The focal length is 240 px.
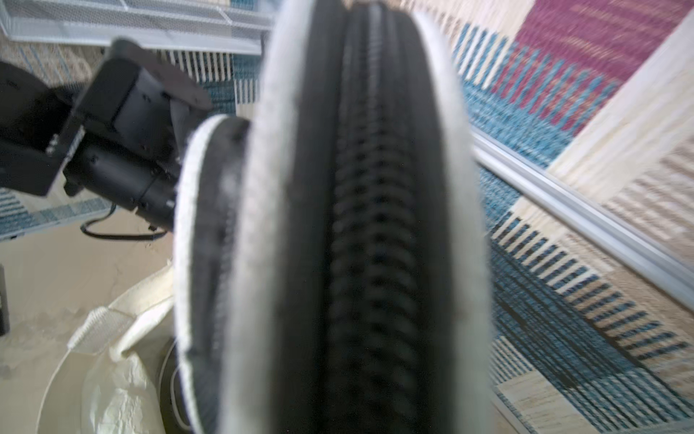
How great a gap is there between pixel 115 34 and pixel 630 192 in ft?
2.595

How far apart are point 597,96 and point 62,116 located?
1.741ft

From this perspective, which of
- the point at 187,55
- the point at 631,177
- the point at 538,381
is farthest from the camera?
the point at 187,55

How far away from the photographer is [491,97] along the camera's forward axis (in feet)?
1.220

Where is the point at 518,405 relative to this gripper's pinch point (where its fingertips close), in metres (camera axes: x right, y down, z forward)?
(0.362, 0.316, 0.407)

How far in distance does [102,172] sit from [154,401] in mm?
230

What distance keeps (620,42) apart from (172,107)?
1.478 ft

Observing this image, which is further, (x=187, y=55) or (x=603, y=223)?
(x=187, y=55)

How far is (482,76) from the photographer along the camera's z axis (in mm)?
371

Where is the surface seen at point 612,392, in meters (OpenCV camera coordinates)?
(0.420, 0.258, 0.378)

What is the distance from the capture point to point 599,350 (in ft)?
1.229

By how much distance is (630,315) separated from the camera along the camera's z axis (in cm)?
33.6

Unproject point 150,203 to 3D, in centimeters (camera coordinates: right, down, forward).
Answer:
(-17.5, -1.0, 22.1)

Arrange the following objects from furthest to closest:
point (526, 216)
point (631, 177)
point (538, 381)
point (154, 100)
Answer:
point (538, 381) → point (526, 216) → point (631, 177) → point (154, 100)

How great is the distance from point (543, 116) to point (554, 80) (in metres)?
0.041

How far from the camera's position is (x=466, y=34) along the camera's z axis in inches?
14.47

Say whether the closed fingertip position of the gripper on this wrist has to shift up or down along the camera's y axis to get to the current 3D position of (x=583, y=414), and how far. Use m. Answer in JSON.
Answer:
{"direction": "down", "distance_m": 0.269}

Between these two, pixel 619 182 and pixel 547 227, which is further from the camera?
pixel 547 227

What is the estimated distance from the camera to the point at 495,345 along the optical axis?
50.4cm

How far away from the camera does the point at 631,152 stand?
0.284m

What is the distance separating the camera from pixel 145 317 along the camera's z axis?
26.1 centimetres

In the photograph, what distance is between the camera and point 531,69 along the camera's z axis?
0.325m

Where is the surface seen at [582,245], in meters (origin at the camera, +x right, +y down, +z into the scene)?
(0.345, 0.041, 0.350)

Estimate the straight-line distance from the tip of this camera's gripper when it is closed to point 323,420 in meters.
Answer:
0.052

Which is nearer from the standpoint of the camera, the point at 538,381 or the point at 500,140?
the point at 500,140

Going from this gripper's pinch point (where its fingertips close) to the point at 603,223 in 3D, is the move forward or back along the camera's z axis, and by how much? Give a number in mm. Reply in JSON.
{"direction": "forward", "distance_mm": 205}

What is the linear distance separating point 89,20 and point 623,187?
80.3 centimetres
